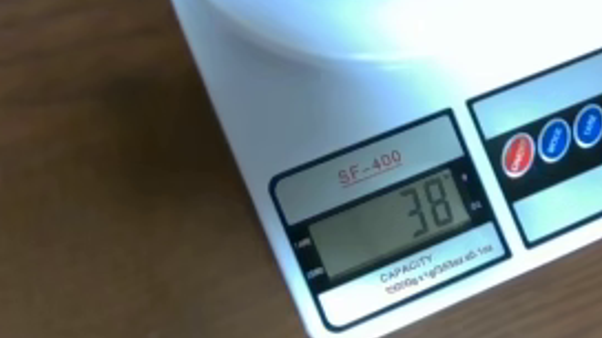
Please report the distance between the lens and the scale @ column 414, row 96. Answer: About 24.4 cm.
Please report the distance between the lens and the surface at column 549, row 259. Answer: About 23.8 cm.
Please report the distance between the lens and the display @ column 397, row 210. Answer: About 23.8 cm.
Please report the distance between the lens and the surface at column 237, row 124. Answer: About 24.2 cm.
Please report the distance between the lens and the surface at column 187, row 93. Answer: About 26.8 cm.
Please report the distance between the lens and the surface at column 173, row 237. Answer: About 25.6 cm.
